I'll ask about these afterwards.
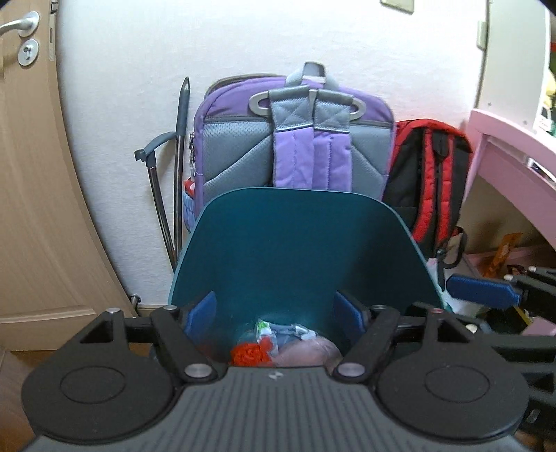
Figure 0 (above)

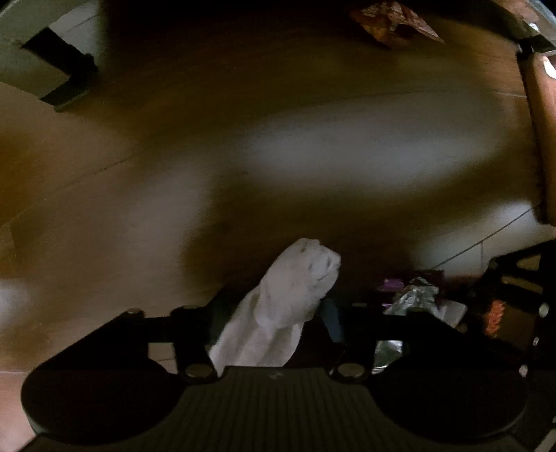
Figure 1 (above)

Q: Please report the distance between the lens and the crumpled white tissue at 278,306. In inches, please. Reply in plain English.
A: The distance between the lens and the crumpled white tissue at 278,306 is 4.9 inches.
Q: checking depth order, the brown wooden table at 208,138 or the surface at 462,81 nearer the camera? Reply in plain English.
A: Weighing the brown wooden table at 208,138 against the surface at 462,81 for camera distance, the nearer is the brown wooden table at 208,138.
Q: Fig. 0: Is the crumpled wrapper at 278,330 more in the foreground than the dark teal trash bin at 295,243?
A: Nope.
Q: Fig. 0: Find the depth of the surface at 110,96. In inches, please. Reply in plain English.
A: Relative to the camera, the surface at 110,96 sits at a depth of 15.7 inches.
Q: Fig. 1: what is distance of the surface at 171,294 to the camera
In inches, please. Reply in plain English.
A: From the look of it, the surface at 171,294 is 6.1 inches from the camera.
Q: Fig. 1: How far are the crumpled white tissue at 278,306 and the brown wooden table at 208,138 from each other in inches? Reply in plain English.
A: A string stretched from the crumpled white tissue at 278,306 to the brown wooden table at 208,138 would measure 4.1 inches.
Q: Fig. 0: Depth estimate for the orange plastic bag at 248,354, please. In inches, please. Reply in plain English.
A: In camera coordinates, the orange plastic bag at 248,354 has a depth of 14.6 inches.
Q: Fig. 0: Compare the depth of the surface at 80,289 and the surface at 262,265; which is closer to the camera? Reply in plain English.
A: The nearer to the camera, of the surface at 80,289 and the surface at 262,265, is the surface at 262,265.
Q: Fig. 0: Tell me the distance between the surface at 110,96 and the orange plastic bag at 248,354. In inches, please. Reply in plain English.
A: The surface at 110,96 and the orange plastic bag at 248,354 are 21.8 inches apart.
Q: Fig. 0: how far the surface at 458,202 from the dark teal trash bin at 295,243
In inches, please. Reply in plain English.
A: Between the surface at 458,202 and the dark teal trash bin at 295,243, the distance is 18.2 inches.
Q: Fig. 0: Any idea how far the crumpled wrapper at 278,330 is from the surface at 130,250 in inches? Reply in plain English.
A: From the crumpled wrapper at 278,330 to the surface at 130,250 it is 19.3 inches.
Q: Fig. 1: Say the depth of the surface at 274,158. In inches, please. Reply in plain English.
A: Relative to the camera, the surface at 274,158 sits at a depth of 6.1 inches.
